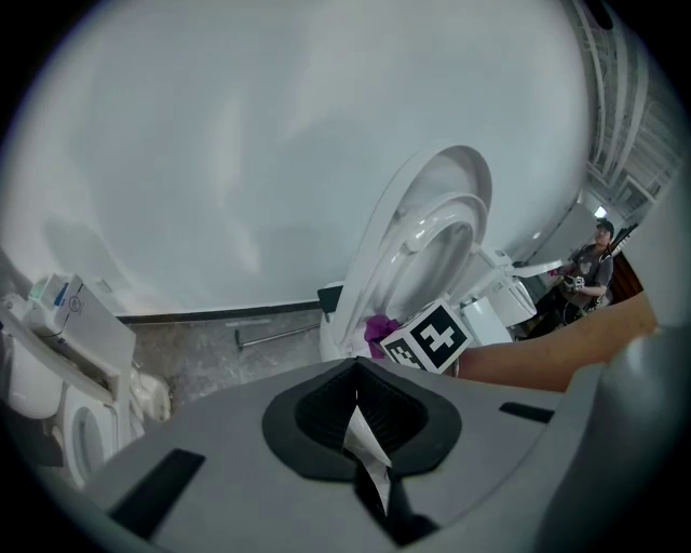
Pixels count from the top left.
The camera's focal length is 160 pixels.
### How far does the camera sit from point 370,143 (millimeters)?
Close to 444 mm.

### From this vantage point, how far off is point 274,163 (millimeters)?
Around 406 mm.

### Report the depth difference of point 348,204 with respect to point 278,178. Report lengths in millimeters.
155 mm behind.

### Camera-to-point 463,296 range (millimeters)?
I'd estimate 805 mm.

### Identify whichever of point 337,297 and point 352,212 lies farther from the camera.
The more distant is point 352,212.

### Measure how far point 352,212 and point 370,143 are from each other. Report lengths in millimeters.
It's about 263 mm.

